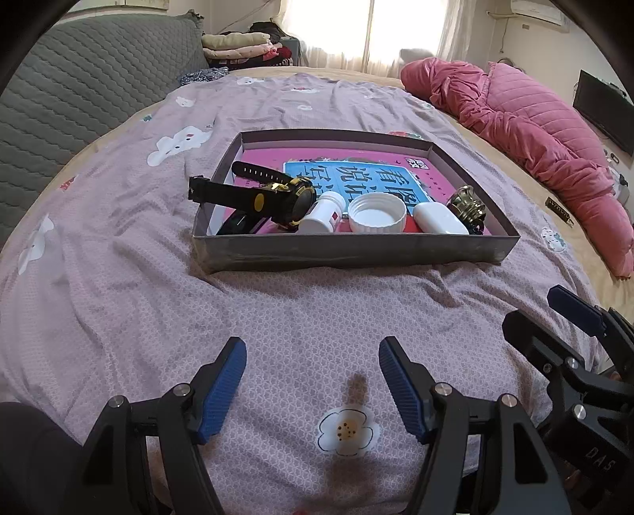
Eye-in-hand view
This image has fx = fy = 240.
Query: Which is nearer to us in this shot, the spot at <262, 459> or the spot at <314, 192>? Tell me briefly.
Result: The spot at <262, 459>, I think.
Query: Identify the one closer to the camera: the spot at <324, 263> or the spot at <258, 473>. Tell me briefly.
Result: The closer one is the spot at <258, 473>.
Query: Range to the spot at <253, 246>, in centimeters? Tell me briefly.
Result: Depth: 16.3 centimeters.
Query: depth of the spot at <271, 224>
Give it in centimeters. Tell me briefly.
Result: The camera is 20.5 centimeters from the spot at <271, 224>.
